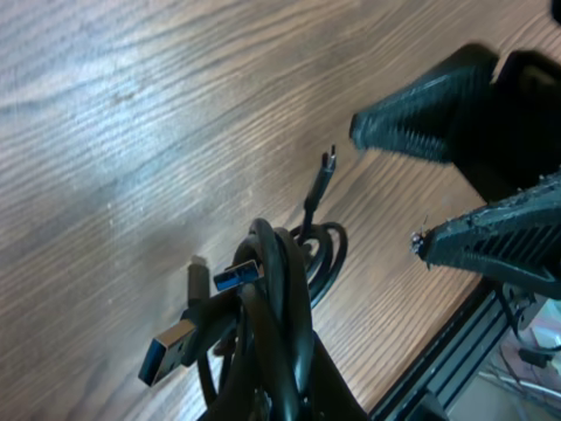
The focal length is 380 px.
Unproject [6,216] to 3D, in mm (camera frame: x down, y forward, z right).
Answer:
(4, 226, -161)

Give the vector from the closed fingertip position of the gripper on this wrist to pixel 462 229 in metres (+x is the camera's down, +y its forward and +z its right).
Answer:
(-0.027, 0.034, 0.061)

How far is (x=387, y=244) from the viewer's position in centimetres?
35.4

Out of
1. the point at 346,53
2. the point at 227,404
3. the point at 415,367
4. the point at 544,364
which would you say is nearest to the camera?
the point at 227,404

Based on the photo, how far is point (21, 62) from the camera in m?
0.226

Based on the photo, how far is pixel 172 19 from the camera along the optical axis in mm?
262

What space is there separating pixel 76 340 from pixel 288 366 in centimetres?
22.5

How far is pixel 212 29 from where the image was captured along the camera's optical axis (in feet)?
0.898

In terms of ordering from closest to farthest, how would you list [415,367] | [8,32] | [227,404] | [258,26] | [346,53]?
[227,404] → [8,32] → [258,26] → [346,53] → [415,367]

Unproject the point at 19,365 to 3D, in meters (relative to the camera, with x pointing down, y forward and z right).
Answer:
(0.094, 0.232, -0.157)

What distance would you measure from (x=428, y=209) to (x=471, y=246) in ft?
0.829

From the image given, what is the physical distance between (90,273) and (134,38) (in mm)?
156

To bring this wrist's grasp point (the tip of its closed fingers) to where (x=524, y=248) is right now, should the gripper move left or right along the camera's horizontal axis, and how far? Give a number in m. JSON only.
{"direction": "right", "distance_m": 0.093}

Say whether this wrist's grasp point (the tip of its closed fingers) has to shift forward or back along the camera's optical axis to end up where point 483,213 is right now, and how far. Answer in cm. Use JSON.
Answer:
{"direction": "forward", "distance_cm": 3.3}

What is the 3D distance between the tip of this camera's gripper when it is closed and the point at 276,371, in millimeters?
26

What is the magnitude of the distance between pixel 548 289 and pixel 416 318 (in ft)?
0.782

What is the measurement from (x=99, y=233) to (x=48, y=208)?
0.032 m

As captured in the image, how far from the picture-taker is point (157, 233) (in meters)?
0.264

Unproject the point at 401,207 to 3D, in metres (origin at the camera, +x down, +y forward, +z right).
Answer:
(-0.003, 0.359, 0.116)

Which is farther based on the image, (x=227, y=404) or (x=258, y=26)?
(x=258, y=26)

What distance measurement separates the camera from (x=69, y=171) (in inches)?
9.42

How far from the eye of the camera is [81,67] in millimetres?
240

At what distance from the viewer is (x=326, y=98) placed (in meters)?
0.318

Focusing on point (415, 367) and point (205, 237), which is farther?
point (415, 367)

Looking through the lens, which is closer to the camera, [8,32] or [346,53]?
[8,32]

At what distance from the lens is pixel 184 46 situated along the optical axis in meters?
0.266

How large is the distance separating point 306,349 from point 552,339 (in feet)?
5.693
